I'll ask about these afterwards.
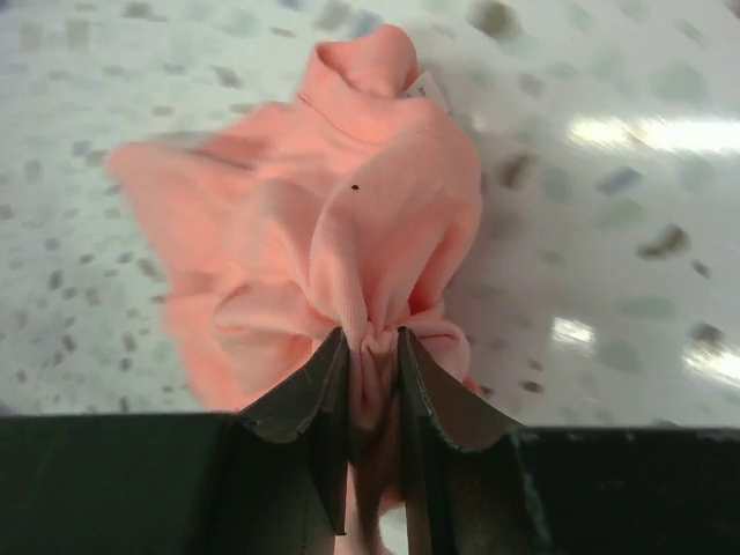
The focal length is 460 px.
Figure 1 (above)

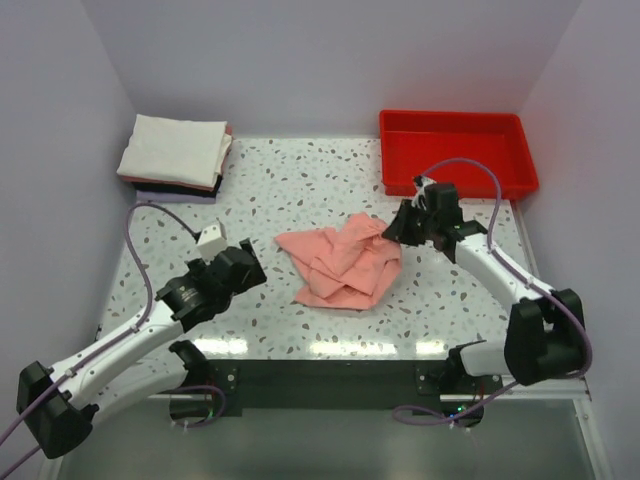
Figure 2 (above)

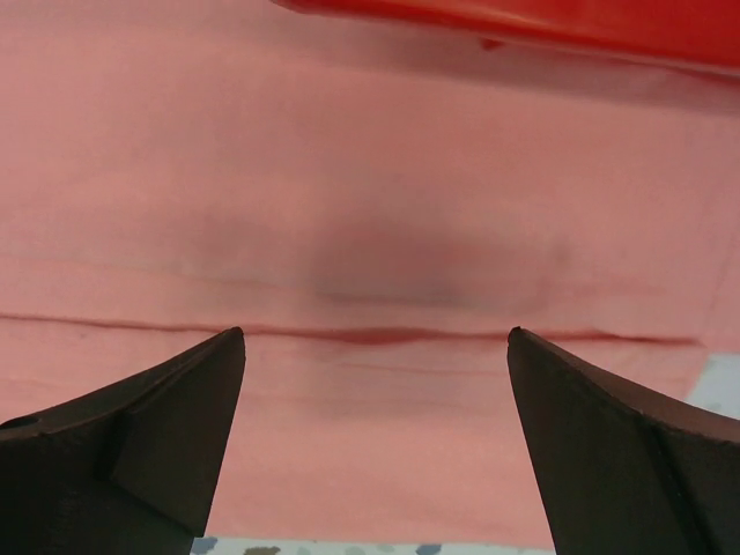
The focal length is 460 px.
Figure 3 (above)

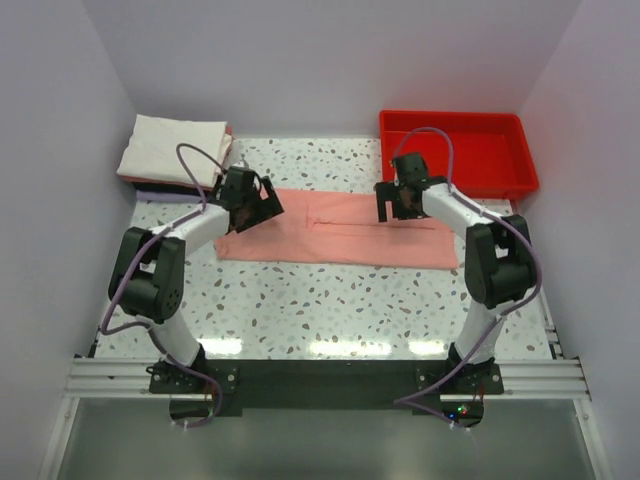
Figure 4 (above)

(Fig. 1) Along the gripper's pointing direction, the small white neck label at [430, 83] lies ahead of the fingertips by 15 centimetres.
